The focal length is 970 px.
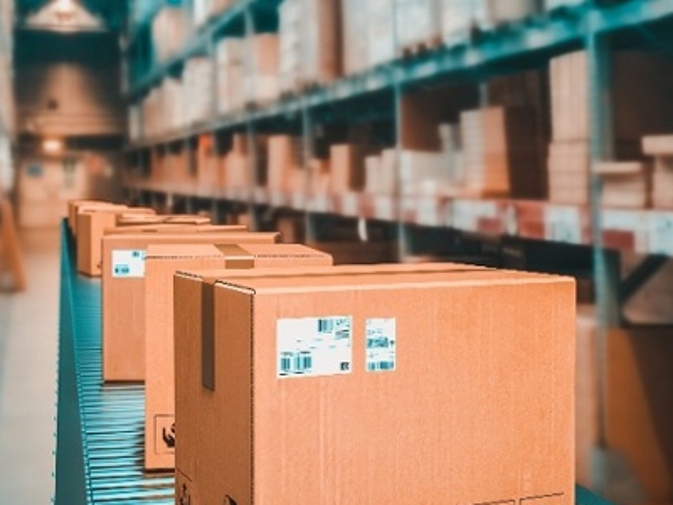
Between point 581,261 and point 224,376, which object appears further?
point 581,261

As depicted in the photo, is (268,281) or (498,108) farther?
(498,108)

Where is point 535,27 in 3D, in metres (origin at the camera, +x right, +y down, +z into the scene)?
(0.73, -0.82, 3.53)

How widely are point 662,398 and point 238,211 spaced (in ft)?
23.3

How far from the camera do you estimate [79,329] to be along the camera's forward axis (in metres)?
2.70

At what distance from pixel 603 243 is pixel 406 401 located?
2178 millimetres

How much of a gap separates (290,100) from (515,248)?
2.19 meters

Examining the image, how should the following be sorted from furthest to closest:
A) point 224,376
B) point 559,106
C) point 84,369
point 559,106 > point 84,369 > point 224,376

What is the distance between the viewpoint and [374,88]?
16.7 ft

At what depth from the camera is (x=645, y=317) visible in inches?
138

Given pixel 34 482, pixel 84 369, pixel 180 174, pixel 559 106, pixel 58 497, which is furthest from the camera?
pixel 180 174

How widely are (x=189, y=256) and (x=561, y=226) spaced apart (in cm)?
186

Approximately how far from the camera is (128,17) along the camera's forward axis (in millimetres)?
16856

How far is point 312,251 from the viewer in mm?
2090

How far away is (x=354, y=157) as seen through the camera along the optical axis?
5.65 m

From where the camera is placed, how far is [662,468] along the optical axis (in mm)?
3315

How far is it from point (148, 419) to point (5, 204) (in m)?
12.5

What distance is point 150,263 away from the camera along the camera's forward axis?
178 cm

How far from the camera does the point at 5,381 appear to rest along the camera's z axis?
7.11 m

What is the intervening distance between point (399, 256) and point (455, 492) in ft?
12.6

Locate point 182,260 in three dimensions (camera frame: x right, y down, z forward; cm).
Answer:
(-28, 1, 181)

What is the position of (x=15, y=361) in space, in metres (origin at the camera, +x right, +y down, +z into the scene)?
(-2.55, 0.86, 7.81)

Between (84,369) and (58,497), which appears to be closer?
(58,497)
